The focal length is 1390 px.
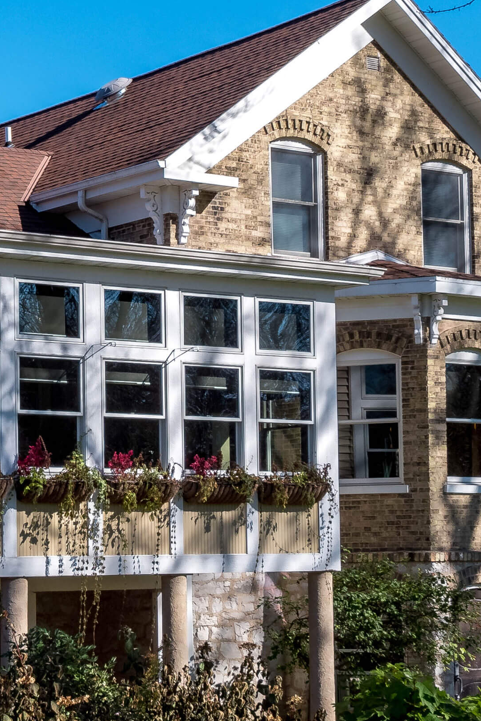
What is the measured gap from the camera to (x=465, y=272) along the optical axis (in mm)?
21217

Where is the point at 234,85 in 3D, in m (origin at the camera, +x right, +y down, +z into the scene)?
(-0.08, -3.89, 19.90)

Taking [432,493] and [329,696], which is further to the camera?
[432,493]

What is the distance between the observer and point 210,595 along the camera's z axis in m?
18.0

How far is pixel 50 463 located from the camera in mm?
14566

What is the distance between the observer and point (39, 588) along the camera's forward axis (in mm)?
16429

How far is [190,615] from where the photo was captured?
57.7 ft

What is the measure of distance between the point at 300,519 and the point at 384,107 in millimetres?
7354

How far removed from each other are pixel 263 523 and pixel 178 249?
3302 millimetres

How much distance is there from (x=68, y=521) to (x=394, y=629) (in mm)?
5657

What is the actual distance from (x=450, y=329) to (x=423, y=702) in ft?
21.0

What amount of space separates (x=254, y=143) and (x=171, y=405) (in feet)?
17.2

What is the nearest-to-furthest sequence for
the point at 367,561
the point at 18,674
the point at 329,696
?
1. the point at 18,674
2. the point at 329,696
3. the point at 367,561

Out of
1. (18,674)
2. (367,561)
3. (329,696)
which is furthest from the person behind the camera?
(367,561)

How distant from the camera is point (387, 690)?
15.4 metres

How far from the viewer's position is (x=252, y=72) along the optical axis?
66.0ft

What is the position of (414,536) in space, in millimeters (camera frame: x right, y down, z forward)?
(2428, 2451, 19270)

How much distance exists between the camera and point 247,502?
15.9 meters

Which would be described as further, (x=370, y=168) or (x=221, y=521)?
(x=370, y=168)

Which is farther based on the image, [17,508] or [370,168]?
[370,168]

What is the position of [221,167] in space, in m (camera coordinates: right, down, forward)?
(-0.26, -2.60, 18.91)

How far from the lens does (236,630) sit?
59.3ft

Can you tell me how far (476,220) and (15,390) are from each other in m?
9.48
